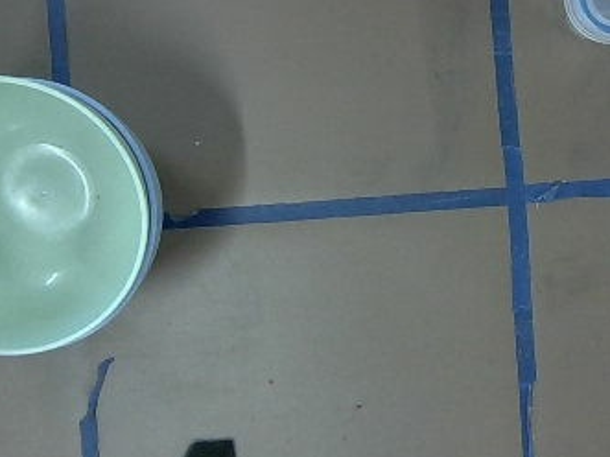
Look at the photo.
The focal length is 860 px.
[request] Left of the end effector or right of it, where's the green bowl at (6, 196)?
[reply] left
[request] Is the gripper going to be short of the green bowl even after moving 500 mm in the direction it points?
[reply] no
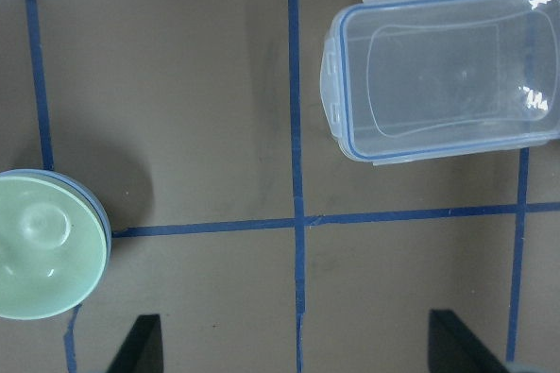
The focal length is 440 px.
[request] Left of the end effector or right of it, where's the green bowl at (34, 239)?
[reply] left
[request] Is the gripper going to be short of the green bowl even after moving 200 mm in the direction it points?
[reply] yes
